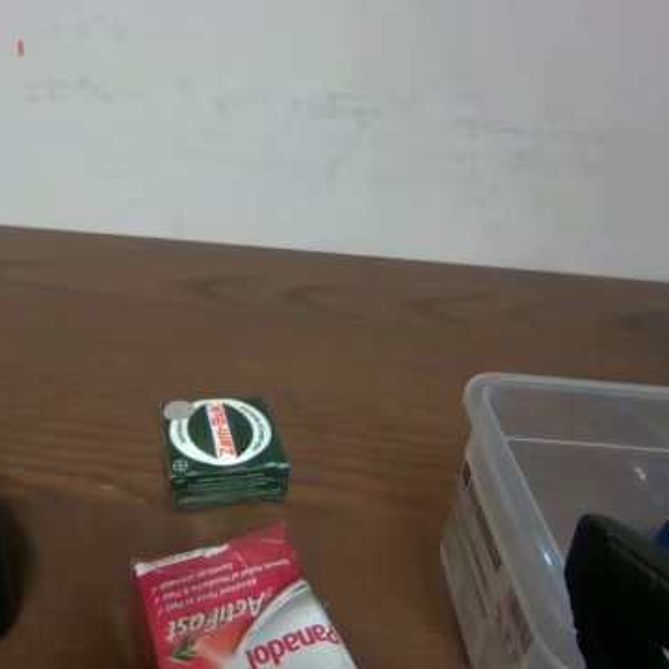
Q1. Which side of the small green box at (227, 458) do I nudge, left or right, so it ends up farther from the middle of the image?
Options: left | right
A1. right

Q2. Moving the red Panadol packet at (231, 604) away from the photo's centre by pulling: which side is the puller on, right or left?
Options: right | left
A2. left

